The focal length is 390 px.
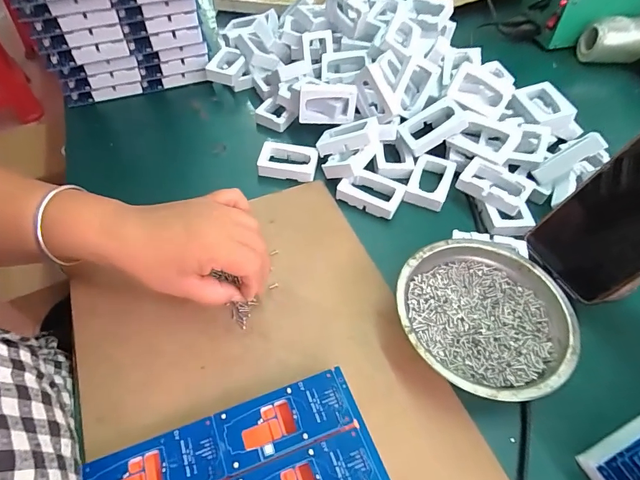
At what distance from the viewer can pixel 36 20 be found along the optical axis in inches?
15.29

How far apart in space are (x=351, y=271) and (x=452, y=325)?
0.090 m

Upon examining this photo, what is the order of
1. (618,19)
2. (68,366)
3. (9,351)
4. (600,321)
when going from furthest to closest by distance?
(618,19)
(600,321)
(68,366)
(9,351)

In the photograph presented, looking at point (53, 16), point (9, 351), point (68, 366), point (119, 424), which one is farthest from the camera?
point (53, 16)

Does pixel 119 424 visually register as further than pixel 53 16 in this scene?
No

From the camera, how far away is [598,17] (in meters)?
0.554

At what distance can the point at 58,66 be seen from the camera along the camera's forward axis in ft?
1.417

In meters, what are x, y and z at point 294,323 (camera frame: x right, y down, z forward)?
(-0.022, 0.069, 0.320)

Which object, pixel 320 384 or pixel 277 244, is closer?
pixel 320 384

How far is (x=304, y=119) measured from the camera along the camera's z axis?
1.449 ft

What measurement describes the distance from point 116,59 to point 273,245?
31.2 cm

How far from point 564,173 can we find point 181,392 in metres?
0.405

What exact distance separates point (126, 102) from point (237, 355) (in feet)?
1.285

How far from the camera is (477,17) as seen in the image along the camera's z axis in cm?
61.3

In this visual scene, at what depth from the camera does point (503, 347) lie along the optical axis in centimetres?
30.2

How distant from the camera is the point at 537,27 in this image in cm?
58.6

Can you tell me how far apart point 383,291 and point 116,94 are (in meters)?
0.424

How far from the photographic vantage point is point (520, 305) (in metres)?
0.325

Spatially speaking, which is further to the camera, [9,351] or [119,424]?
[119,424]

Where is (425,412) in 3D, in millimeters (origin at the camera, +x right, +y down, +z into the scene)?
(74, 124, 286)

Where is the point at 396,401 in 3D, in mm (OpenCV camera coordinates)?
(55, 119, 292)

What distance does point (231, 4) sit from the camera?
62.2 centimetres

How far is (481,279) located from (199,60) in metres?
0.420
